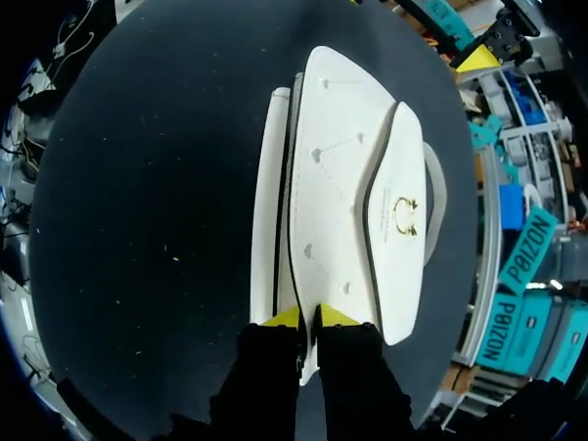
Please determine how far apart pixel 242,267 and pixel 189,198 are. Measure in centimeters.

5.8 cm

Estimate the distance from the camera to pixel 364,175. Measure in centimeters.

11.9 cm

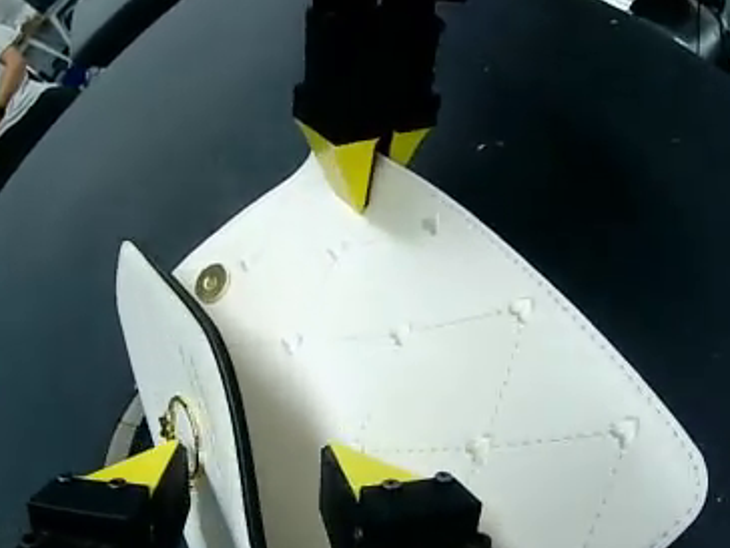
Please determine how far apart pixel 5,41 and pixel 498,169 are. Measure in centimeters.

179.1 cm

Estimate the distance from the camera to pixel 5,41. Measure in centimeters.

98.9 cm

